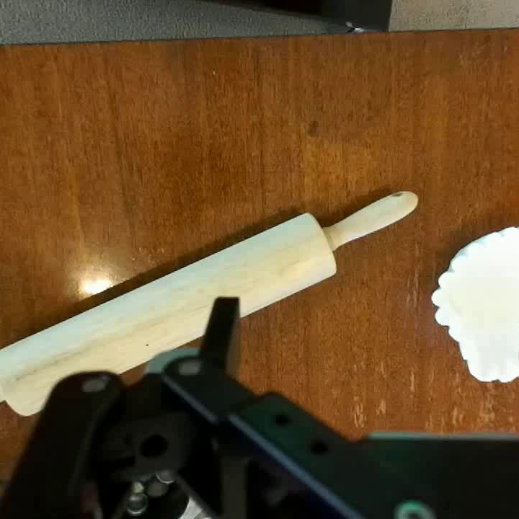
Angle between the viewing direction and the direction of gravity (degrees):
15°
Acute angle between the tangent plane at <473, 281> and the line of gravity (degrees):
65°
